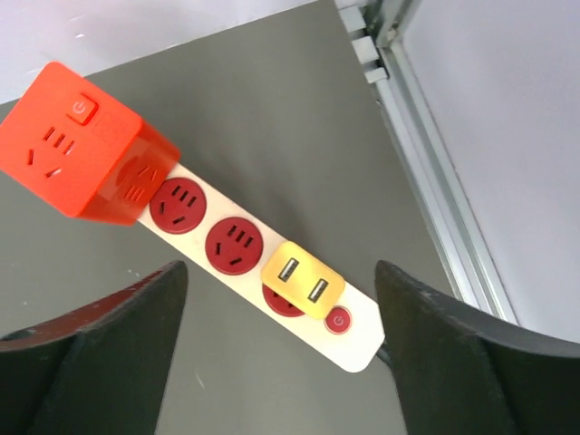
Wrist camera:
How far away along the pointing direction is the yellow plug from the gripper fingertips?
1.5 centimeters

How far away along the pointing direction is the orange cube adapter from the gripper fingertips?
5.2 centimeters

Does the end effector need a leftward or rightward shift to align with the white power strip?
Right

